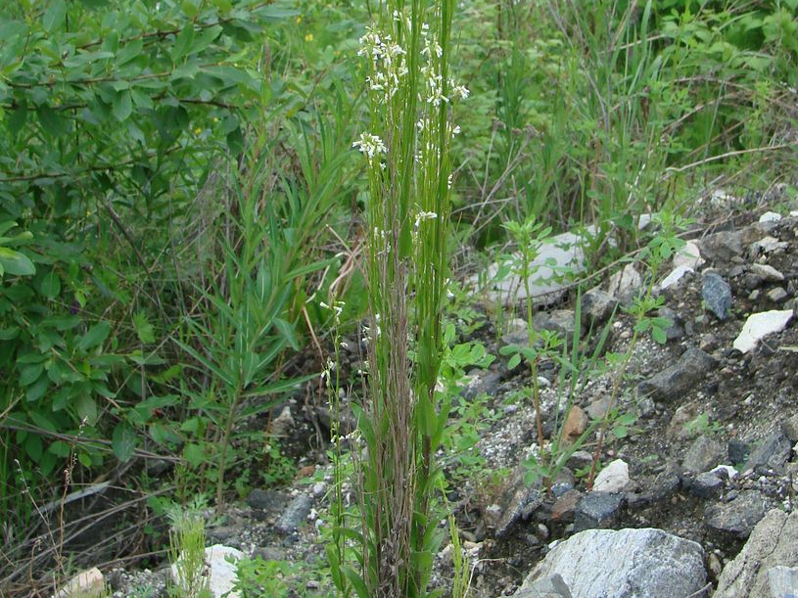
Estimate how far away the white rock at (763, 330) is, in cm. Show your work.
Edge pixels: (733, 349), (791, 309)
Actual size ≈ 19.6 cm
Size in the image = √((791 − 733)² + (349 − 309)²) = 70 px
Focal length ≈ 1270 px
Depth = focal length × actual size / size in the image = 1270 × 19.6 / 70 = 355.6 cm
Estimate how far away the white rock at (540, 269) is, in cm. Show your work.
Edge pixels: (482, 300), (586, 255)
Actual size ≈ 38.2 cm
Size in the image = √((586 − 482)² + (300 − 255)²) = 113 px
Depth = focal length × actual size / size in the image = 1270 × 38.2 / 113 = 429.3 cm
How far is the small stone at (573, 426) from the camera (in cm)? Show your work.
Edge pixels: (581, 407), (565, 442)
Actual size ≈ 10.6 cm
Size in the image = √((581 − 565)² + (442 − 407)²) = 38 px
Depth = focal length × actual size / size in the image = 1270 × 10.6 / 38 = 354.3 cm
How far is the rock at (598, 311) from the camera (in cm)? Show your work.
Edge pixels: (594, 288), (593, 329)
Actual size ≈ 12.8 cm
Size in the image = √((594 − 593)² + (329 − 288)²) = 41 px
Depth = focal length × actual size / size in the image = 1270 × 12.8 / 41 = 396.5 cm
